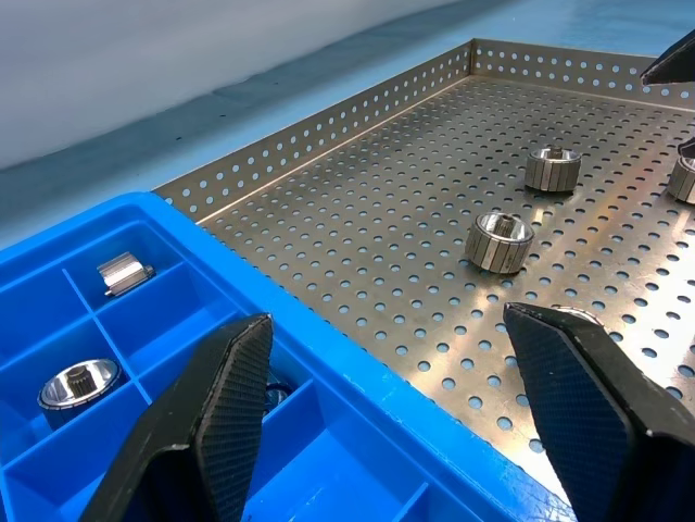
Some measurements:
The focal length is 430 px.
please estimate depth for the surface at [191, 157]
About 435 mm from the camera.

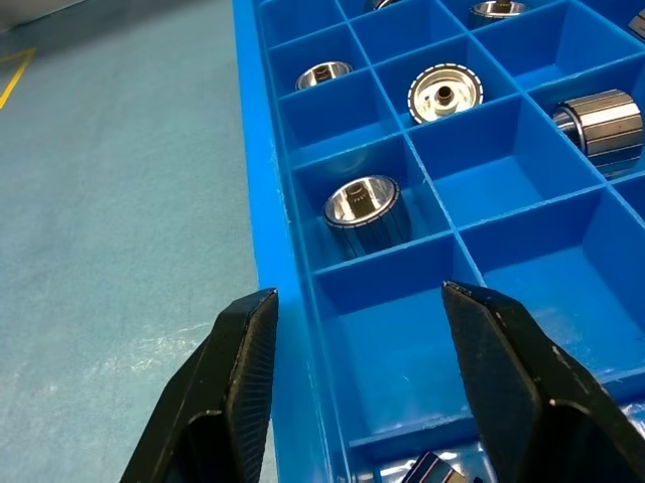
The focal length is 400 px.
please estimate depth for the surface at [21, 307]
About 243 mm from the camera.

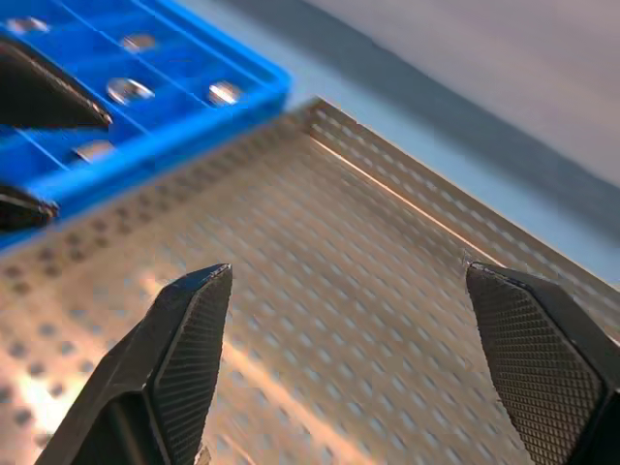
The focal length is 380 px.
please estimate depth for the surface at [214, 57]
About 391 mm from the camera.

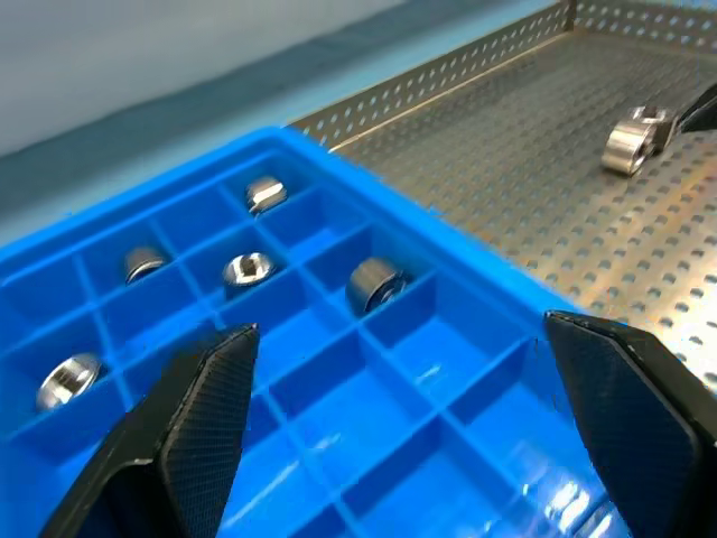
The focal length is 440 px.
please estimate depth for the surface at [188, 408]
About 67 mm from the camera.

